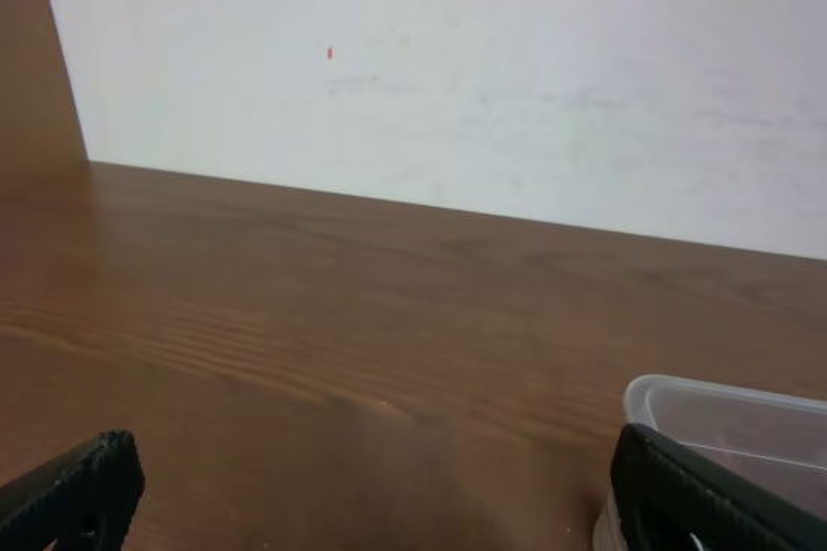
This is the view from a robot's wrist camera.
Input: the container at (775, 436) less than 10 centimeters from the end effector fingertips
True or false?
Output: false
